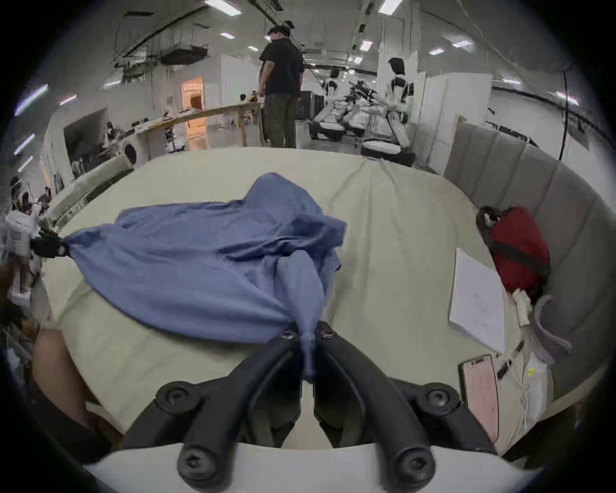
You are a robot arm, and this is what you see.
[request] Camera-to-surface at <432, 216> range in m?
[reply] 0.43 meters
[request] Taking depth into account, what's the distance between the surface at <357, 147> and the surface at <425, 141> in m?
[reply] 1.30 meters
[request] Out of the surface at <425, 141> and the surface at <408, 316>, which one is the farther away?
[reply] The surface at <425, 141>
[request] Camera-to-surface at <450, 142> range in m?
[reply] 1.80 meters
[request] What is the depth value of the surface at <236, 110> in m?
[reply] 1.35 meters
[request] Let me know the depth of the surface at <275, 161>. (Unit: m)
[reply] 0.70 meters
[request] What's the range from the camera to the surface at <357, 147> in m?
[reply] 3.03 meters
